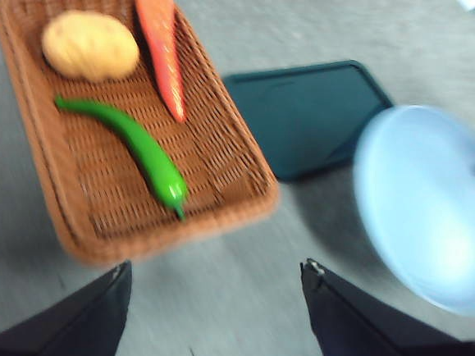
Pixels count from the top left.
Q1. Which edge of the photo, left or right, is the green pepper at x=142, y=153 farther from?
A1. right

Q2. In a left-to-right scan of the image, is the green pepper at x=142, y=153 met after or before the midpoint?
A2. before

